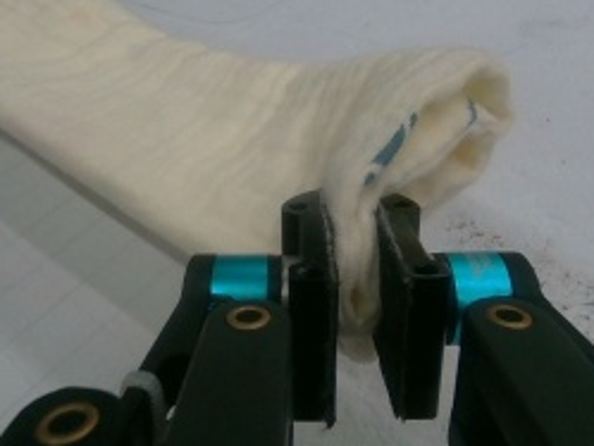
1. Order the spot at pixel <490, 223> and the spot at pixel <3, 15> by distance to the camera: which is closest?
spot at pixel <490, 223>
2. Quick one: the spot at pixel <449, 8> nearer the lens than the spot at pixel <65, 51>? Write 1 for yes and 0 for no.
0
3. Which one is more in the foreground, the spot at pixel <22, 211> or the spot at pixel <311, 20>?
spot at pixel <22, 211>
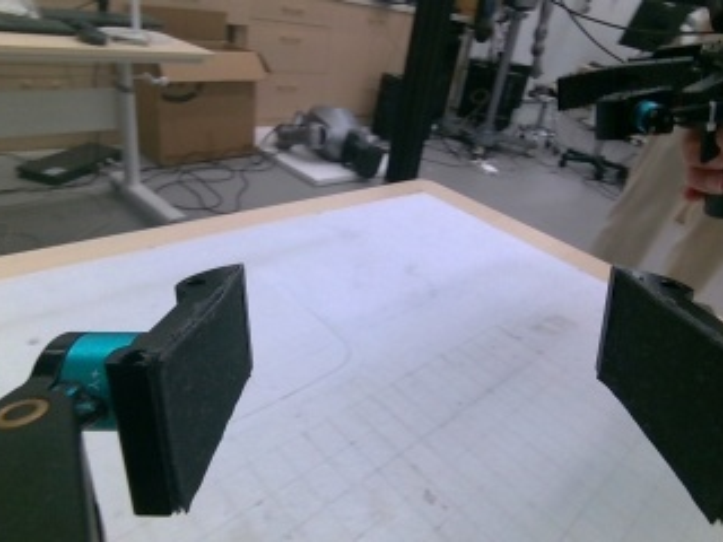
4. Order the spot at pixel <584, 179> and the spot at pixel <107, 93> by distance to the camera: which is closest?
spot at pixel <107, 93>
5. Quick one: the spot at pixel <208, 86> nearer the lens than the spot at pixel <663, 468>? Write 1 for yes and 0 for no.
0
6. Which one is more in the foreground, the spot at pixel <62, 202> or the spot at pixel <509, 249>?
spot at pixel <509, 249>
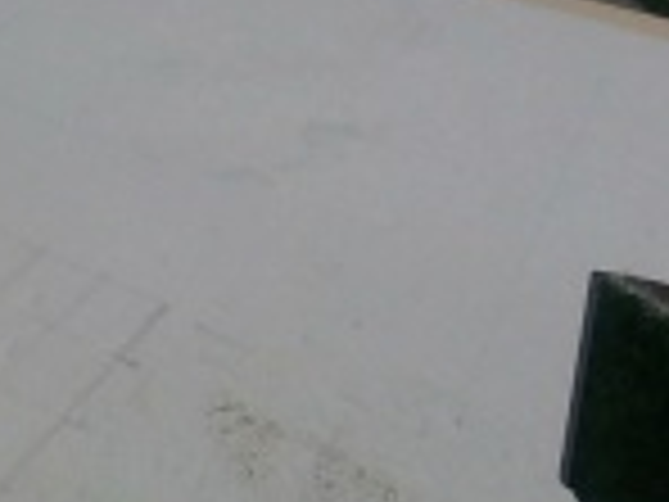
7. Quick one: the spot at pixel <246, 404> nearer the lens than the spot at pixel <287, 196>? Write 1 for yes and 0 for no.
1
